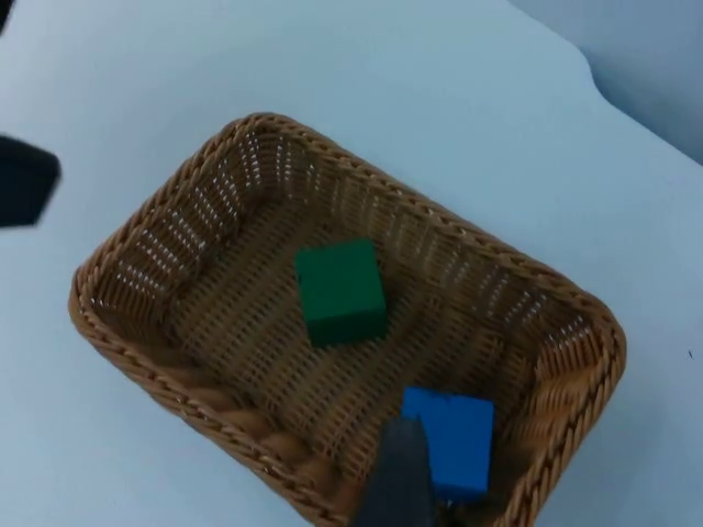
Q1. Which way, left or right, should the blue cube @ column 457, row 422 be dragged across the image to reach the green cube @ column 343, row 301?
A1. left

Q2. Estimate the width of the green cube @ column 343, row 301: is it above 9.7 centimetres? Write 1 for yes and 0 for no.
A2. 0

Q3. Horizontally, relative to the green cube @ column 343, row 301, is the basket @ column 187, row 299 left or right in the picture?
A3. left

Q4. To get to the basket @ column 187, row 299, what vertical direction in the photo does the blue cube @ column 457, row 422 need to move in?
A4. up

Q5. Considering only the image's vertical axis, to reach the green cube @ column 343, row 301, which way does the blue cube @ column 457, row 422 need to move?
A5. up

